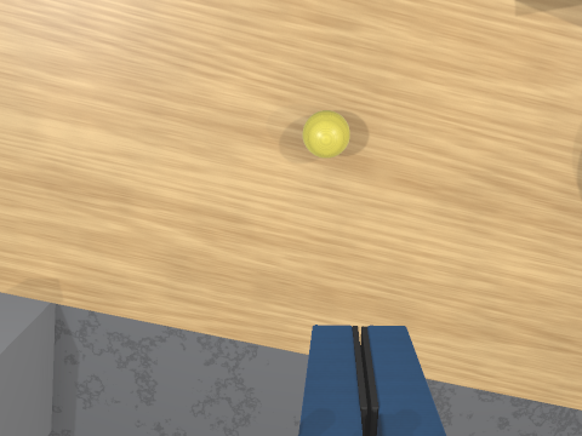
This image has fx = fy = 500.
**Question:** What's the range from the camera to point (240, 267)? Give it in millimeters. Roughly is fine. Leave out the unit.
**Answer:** 410

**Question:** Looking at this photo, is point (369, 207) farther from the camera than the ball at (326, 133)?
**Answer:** Yep.

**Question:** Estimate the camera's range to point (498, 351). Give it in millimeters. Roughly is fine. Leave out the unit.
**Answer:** 422

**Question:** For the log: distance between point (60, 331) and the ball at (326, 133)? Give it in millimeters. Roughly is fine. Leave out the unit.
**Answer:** 1136

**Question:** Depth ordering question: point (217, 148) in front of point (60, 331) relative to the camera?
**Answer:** Yep.

